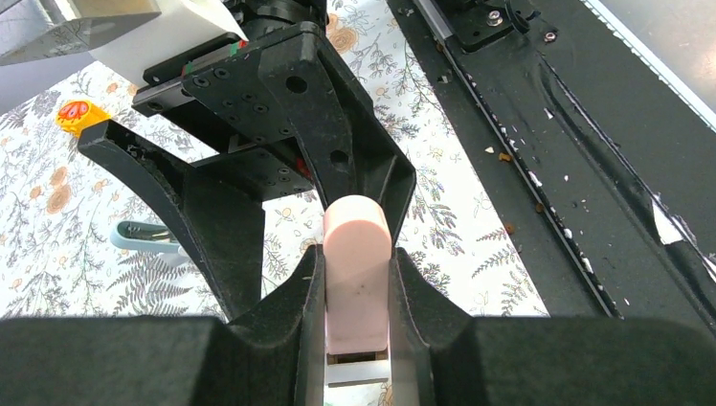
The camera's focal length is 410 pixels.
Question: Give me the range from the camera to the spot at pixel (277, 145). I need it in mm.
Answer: roughly 201mm

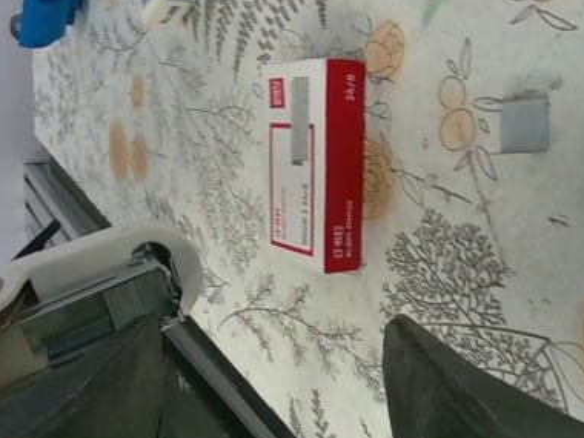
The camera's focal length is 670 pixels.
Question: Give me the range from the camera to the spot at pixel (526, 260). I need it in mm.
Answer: roughly 165mm

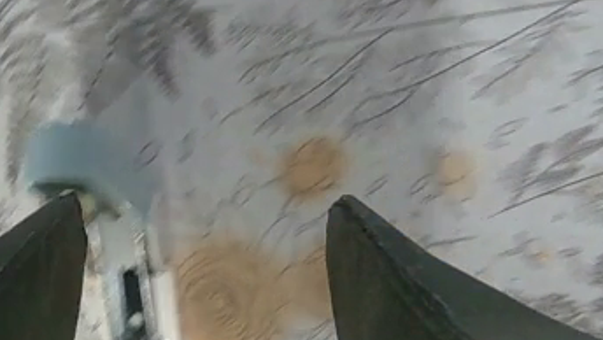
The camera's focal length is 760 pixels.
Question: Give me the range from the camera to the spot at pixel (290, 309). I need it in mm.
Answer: roughly 263mm

